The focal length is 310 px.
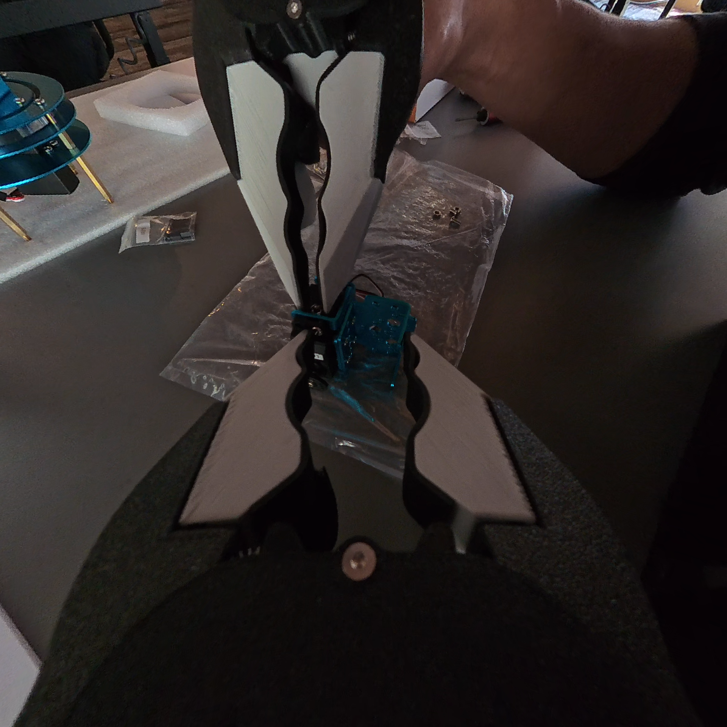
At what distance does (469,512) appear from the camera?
0.207 feet

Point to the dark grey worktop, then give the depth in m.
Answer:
(118, 354), 0.205 m

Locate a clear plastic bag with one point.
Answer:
[432, 244]

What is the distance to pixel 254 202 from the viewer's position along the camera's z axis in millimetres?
139

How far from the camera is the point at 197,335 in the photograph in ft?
0.700

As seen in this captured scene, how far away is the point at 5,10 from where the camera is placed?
2.284ft

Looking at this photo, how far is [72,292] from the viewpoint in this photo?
0.232 m

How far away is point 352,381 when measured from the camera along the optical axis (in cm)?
19.7

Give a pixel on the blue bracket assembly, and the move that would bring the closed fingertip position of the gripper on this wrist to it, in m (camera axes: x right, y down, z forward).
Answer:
(373, 330), offset (0.006, -0.005, 0.025)

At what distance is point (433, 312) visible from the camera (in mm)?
227

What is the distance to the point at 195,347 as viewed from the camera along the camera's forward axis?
20.9cm

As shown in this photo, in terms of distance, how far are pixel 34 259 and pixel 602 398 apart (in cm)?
43.1

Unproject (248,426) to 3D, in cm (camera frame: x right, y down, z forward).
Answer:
(-3.1, 1.7, 8.3)

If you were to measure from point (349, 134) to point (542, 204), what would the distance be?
0.844 feet

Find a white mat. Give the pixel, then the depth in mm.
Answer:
(138, 165), 313 mm

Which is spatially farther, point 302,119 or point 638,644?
point 302,119

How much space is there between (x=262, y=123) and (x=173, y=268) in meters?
0.164

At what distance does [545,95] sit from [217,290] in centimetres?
29.1

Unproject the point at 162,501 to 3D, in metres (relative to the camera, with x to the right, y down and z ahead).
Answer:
(-0.043, 0.029, 0.065)

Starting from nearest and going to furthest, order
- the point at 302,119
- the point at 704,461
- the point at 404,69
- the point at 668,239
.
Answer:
the point at 404,69
the point at 302,119
the point at 704,461
the point at 668,239

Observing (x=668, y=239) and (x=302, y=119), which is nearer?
(x=302, y=119)

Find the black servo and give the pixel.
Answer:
[316, 358]
